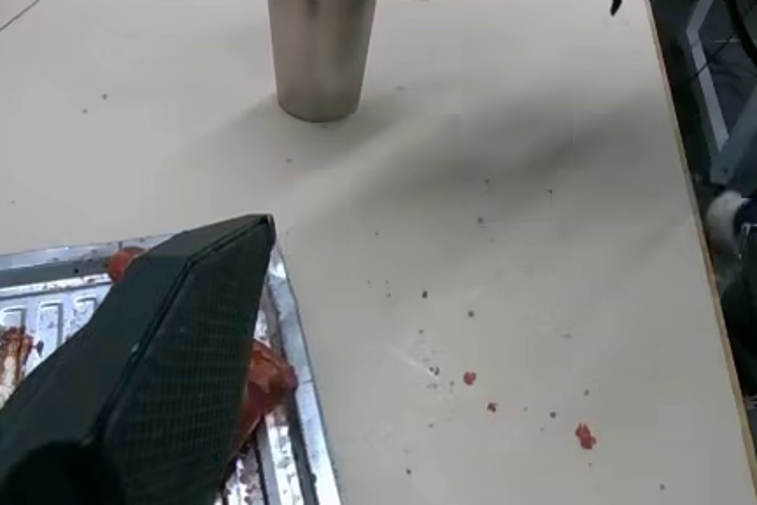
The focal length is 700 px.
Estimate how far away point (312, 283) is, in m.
0.296
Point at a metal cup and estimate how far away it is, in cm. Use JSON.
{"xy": [318, 18], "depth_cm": 34.3}
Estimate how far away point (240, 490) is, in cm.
22.8
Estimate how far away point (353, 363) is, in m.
0.271
